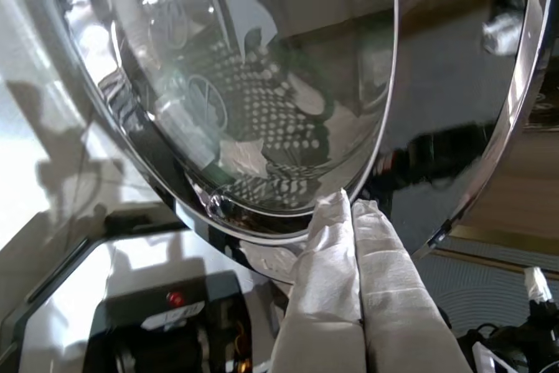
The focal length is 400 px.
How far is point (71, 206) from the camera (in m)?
0.82
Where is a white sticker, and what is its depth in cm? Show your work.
Location: (164, 318)
Endpoints: (141, 326), (203, 307)
Span in the image = sqrt((203 - 141)^2 + (326 - 307)^2) = 65 px
Real span: about 12.1 cm
Depth = focal length * real span / span in the image = 400 * 12.1 / 65 = 74.5 cm
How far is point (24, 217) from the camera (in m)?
0.77
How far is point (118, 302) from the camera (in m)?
0.70
